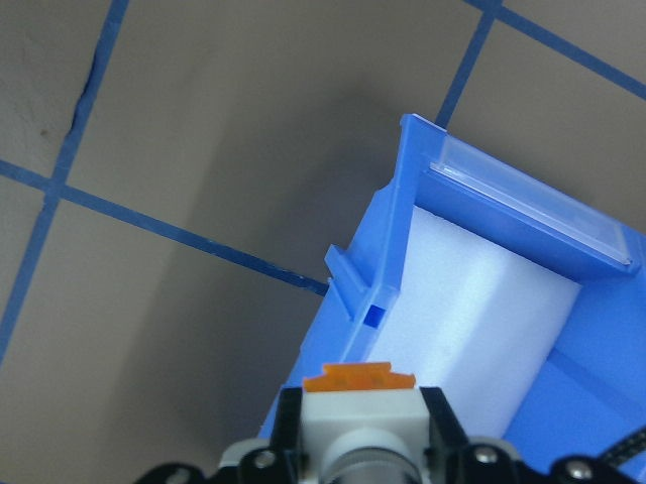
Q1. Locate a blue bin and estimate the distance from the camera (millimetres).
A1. (404, 203), 254 millimetres

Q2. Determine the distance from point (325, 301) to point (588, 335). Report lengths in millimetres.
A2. 192 millimetres

